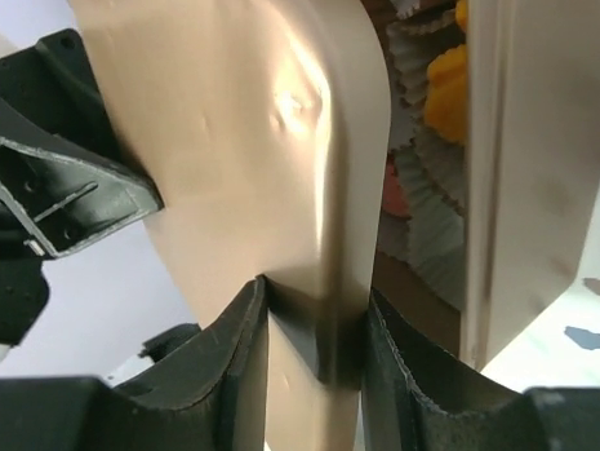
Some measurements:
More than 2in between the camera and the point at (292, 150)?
yes

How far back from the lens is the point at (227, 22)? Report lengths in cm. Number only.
10.7

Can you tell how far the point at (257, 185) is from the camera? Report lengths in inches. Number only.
4.9

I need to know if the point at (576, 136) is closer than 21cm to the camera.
yes

